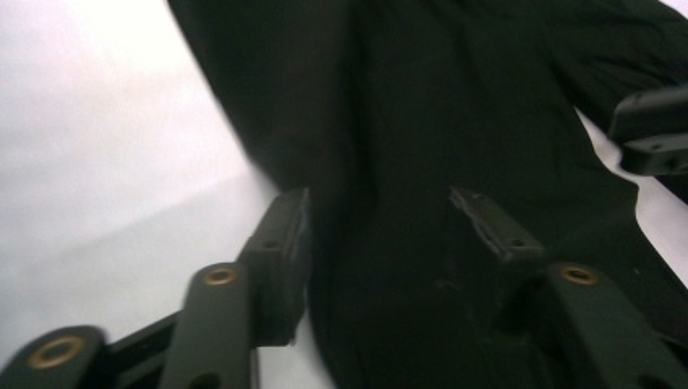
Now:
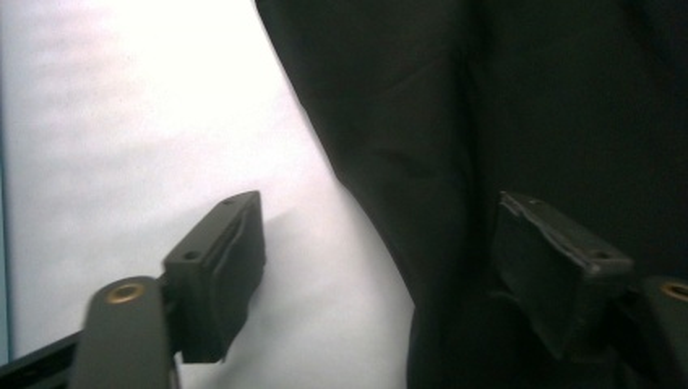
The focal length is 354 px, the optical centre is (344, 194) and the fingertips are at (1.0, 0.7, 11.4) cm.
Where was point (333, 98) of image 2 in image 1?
[242, 91]
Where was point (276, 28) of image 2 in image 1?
[193, 31]
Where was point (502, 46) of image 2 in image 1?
[373, 59]
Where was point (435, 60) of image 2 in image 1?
[325, 68]
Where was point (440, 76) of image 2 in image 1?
[327, 81]
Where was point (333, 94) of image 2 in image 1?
[242, 88]
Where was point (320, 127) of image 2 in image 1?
[232, 115]
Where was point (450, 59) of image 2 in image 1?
[336, 68]
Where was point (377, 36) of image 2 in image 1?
[277, 43]
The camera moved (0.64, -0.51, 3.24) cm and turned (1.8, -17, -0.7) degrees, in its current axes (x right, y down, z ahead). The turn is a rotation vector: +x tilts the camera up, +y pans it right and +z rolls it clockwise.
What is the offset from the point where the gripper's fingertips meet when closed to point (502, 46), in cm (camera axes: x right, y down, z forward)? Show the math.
In image 1: (373, 59)
Lens distortion: small
With the camera's turn undone = (373, 59) rotated by (-1.8, 17, 0.7) degrees = (485, 63)
Parallax in x = 485 − 502 = -17 px
Pixels from centre = 485 − 344 = 141 px
Depth = (focal length × move right − pixels from centre × move ahead) / parallax = (354 × 0.64 − 141 × 3.24) / (-17) = (226.56 − 456.84) / (-17) = -230.28 / (-17) = 13.5 cm
Right of the camera = (x − centre x) × depth / focal length = (502 − 344) × 13.5 / 354 = 6.0 cm
Down from the camera = (y − centre y) × depth / focal length = (46 − 194) × 13.5 / 354 = -5.6 cm
From the fingertips = (right, down, depth) − fingertips = (6.0, -5.6, 13.5) − (1.0, 0.7, 11.4) = (5.0, -6.3, 2.1) cm
Between the fingers? no
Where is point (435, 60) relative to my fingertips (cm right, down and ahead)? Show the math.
In image 1: (325, 68)
Lens distortion: small
With the camera's turn undone = (325, 68) rotated by (-1.8, 17, 0.7) degrees = (433, 77)
Parallax in y = 77 − 60 = 17 px
Pixels from centre = 77 − 194 = -117 px
Depth = (focal length × move down − pixels from centre × move ahead) / parallax = (354 × (-0.51) − (-117) × 3.24) / 17 = (-180.54 − (-379.08)) / 17 = 198.54 / 17 = 11.7 cm
Right of the camera = (x − centre x) × depth / focal length = (435 − 344) × 11.7 / 354 = 3.0 cm
Down from the camera = (y − centre y) × depth / focal length = (60 − 194) × 11.7 / 354 = -4.4 cm
From the fingertips = (right, down, depth) − fingertips = (3.0, -4.4, 11.7) − (1.0, 0.7, 11.4) = (2.0, -5.1, 0.3) cm
Between the fingers? no
